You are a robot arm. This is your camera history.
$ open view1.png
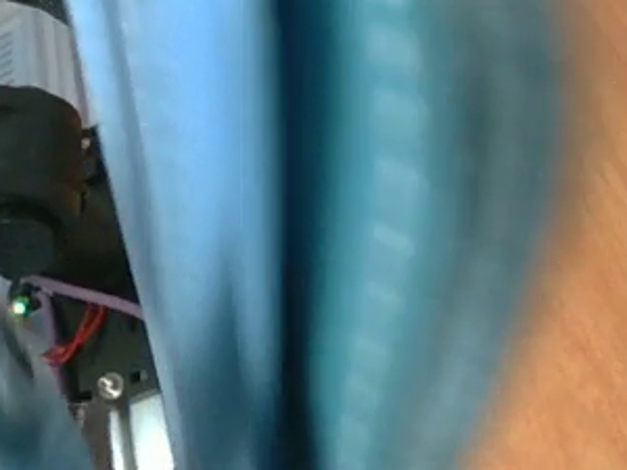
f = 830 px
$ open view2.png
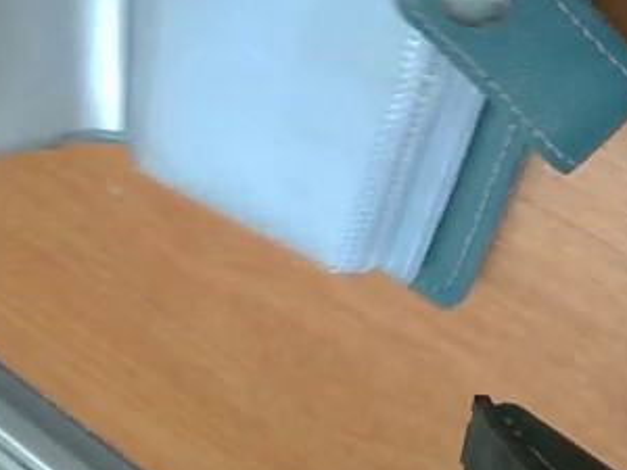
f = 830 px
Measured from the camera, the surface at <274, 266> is 19.6 centimeters away.
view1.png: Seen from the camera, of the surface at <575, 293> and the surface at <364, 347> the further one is the surface at <575, 293>.
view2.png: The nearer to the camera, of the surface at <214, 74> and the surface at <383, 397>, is the surface at <214, 74>.
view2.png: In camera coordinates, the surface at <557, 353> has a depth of 17.3 centimeters.
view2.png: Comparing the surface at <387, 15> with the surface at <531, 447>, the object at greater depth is the surface at <387, 15>.
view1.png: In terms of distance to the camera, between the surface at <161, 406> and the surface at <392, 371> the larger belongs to the surface at <161, 406>.
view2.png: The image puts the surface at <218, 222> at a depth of 19.7 centimeters.
